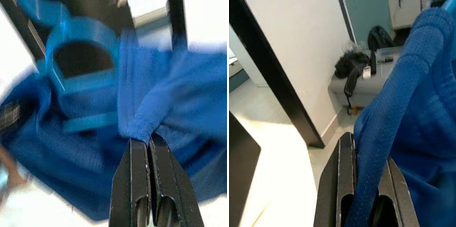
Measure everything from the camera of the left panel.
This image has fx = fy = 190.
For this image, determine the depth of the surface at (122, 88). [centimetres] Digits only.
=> 12.0
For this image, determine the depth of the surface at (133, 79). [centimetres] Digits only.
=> 12.2
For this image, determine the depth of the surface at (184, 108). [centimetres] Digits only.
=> 11.4
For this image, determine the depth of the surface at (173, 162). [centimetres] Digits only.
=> 7.9
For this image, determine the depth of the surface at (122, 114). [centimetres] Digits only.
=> 10.7
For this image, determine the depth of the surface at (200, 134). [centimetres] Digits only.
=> 11.2
